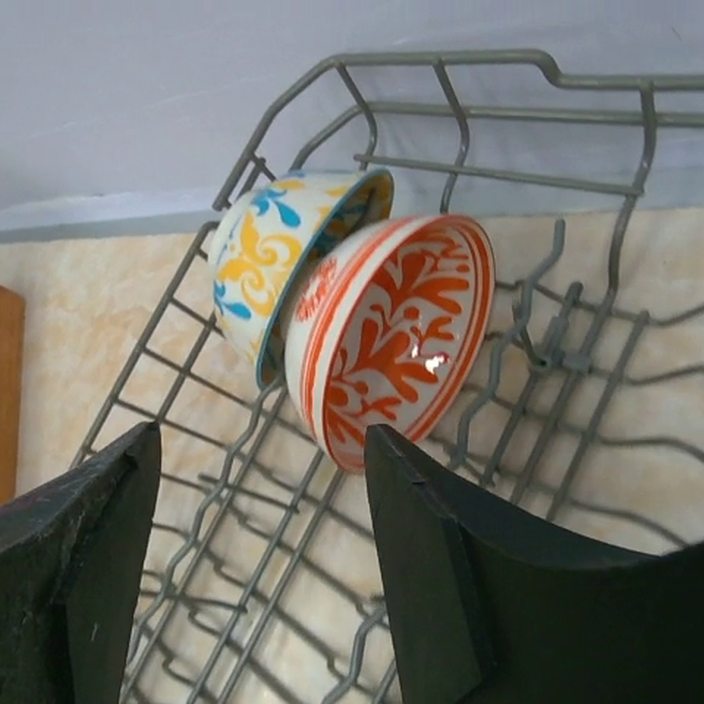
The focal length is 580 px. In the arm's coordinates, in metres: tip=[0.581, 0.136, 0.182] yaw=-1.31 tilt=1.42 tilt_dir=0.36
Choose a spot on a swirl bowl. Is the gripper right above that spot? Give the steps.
Swirl bowl: at (264, 258)
Spot straight below the gripper: (443, 541)
Gap right in the picture ≈ -0.026 m
Gap up in the picture ≈ 0.095 m
Picture right, in the arm's axes = (cos(yaw), sin(yaw)) = (cos(-1.31), sin(-1.31)) = (0.258, -0.966)
Picture up, in the arm's axes = (-sin(yaw), cos(yaw)) = (0.966, 0.258)
Move = gap right × picture right + gap up × picture up = -0.026 × (0.258, -0.966) + 0.095 × (0.966, 0.258) = (0.085, 0.050) m
New position = tip + move = (0.581, 0.136) + (0.085, 0.050) = (0.666, 0.186) m
Distance to move = √(0.085² + 0.050²) = 0.099 m
Lined up (within 0.02 m)? 0.099 ≥ 0.02, so no
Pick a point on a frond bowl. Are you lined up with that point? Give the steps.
Frond bowl: at (396, 330)
Spot straight below the gripper: (443, 541)
Gap right in the picture ≈ -0.001 m
Gap up in the picture ≈ 0.097 m
Picture right, in the arm's axes = (cos(yaw), sin(yaw)) = (cos(-1.31), sin(-1.31)) = (0.258, -0.966)
Picture up, in the arm's axes = (-sin(yaw), cos(yaw)) = (0.966, 0.258)
Move = gap right × picture right + gap up × picture up = -0.001 × (0.258, -0.966) + 0.097 × (0.966, 0.258) = (0.093, 0.026) m
New position = tip + move = (0.581, 0.136) + (0.093, 0.026) = (0.674, 0.162) m
Distance to move = √(0.093² + 0.026²) = 0.097 m
Lined up (within 0.02 m)? 0.097 ≥ 0.02, so no
